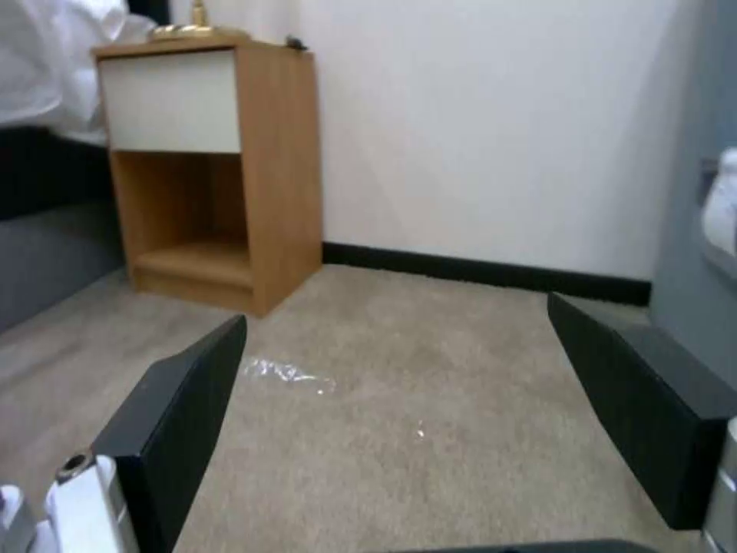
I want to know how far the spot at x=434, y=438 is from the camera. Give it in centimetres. 53.5 cm, roughly.
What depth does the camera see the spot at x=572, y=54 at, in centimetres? Its depth is about 79.7 cm.
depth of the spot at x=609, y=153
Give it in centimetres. Close to 81.5 cm.
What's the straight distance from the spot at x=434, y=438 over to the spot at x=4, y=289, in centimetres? About 91.1 cm apart.
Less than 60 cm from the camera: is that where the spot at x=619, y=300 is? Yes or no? no
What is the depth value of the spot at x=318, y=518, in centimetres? Roughly 43.3 cm from the viewpoint.
